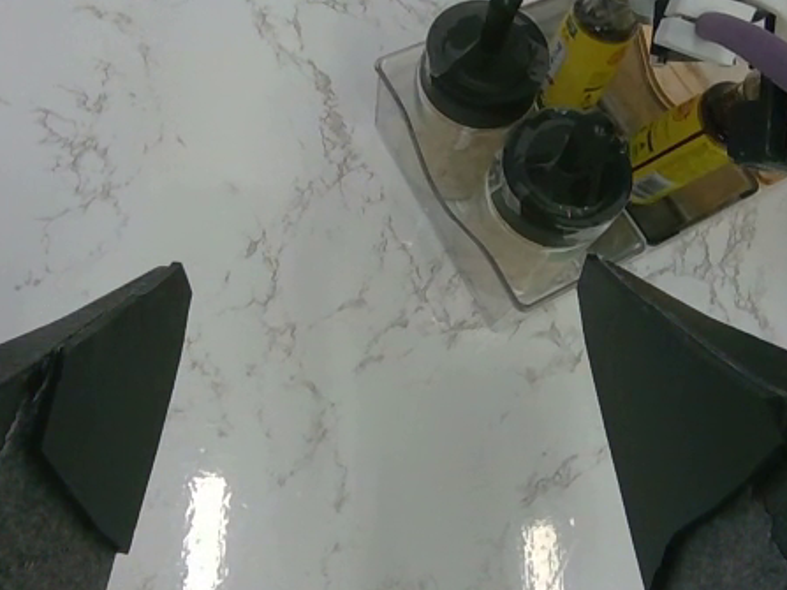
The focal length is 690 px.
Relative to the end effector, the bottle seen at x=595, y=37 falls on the right.
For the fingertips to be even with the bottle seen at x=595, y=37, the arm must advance 208 millimetres.
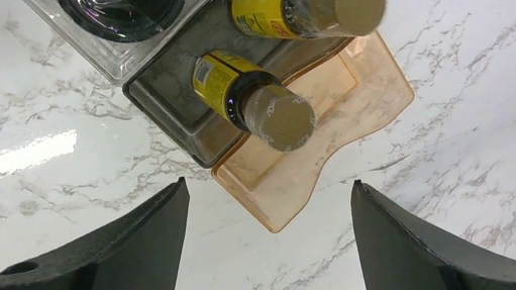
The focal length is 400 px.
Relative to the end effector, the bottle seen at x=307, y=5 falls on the right.
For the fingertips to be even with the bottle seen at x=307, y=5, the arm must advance 99 millimetres.
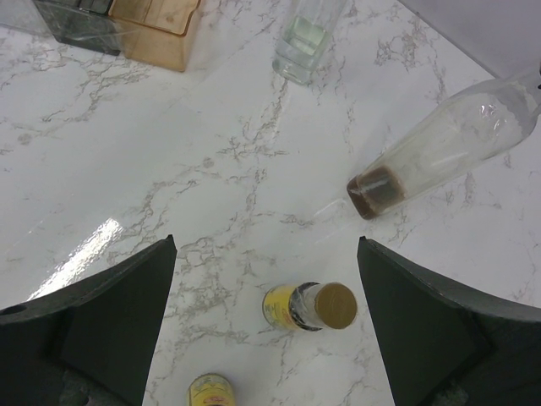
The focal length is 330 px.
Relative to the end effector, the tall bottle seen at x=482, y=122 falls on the right.
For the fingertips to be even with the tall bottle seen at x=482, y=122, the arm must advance 107 millimetres.
